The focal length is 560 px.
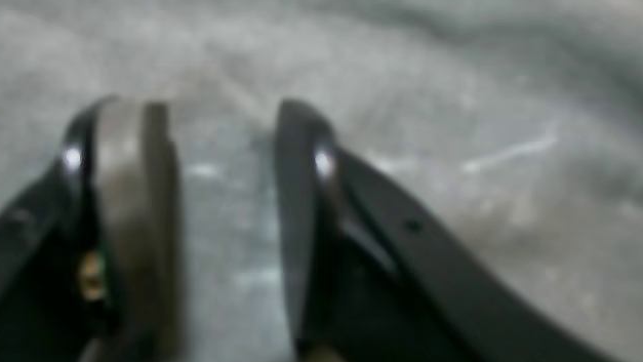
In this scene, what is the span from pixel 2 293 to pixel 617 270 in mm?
133

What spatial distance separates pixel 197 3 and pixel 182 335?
78 mm

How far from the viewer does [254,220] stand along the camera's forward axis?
0.392 feet

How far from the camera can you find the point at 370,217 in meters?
0.085

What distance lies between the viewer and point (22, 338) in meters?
0.068

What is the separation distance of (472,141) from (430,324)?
79mm

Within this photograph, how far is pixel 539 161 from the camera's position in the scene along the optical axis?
0.142 m

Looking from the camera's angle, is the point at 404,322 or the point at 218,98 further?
the point at 218,98

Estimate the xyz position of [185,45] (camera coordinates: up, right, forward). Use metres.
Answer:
(0.032, -0.033, 0.131)

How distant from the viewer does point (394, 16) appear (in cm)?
14.2

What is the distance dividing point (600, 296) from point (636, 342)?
1.3cm

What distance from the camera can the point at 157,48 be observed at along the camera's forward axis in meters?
0.130

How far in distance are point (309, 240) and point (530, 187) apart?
0.068 metres

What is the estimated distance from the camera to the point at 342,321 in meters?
0.094

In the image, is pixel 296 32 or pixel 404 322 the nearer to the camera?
pixel 404 322

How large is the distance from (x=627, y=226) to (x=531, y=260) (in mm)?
25

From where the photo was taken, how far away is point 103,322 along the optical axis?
0.307 feet

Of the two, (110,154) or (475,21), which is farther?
(475,21)

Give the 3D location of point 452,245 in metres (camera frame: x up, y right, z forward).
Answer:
(-0.009, 0.017, 0.081)

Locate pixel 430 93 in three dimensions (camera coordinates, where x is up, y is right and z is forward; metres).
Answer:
(0.021, 0.025, 0.142)

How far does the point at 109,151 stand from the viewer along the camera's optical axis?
0.087 meters
